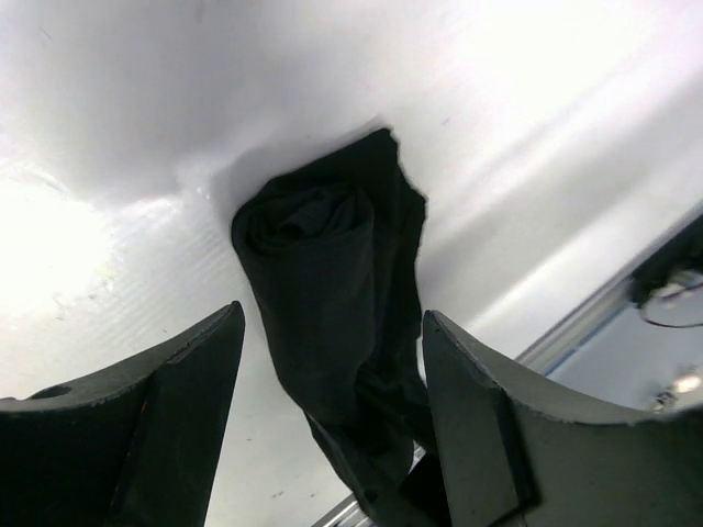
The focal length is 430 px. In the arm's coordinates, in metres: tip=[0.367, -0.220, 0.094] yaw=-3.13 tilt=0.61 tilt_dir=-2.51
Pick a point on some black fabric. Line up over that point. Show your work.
Black fabric: at (325, 242)
Spot straight below the gripper: (277, 252)
Gap right in the picture ≈ 0.021 m
Gap up in the picture ≈ 0.002 m
Picture right, in the arm's axes = (cos(yaw), sin(yaw)) = (cos(-3.13), sin(-3.13)) = (-1.000, -0.012)
Picture up, in the arm's axes = (-sin(yaw), cos(yaw)) = (0.012, -1.000)
Move = gap right × picture right + gap up × picture up = 0.021 × (-1.000, -0.012) + 0.002 × (0.012, -1.000) = (-0.021, -0.002) m
Target = tip + move = (0.367, -0.220) + (-0.021, -0.002) = (0.346, -0.222) m
Length of the move = √((-0.021)² + (-0.002)²) = 0.021 m
Lined up before the move (within 0.02 m)? 0.021 ≥ 0.02, so no
